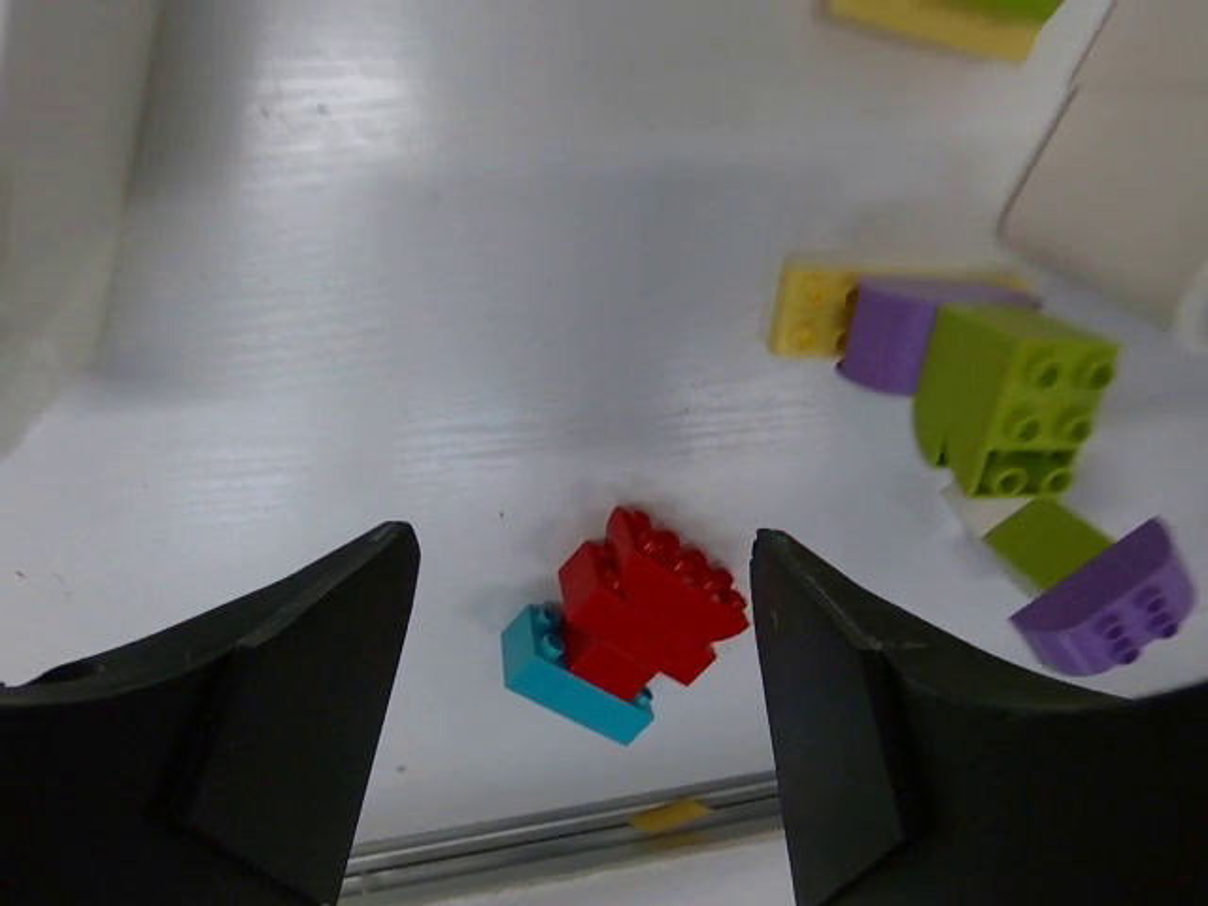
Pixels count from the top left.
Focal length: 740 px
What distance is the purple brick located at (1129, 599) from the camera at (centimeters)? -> 25.6
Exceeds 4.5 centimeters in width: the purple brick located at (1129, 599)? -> no
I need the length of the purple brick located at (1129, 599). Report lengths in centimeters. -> 5.8
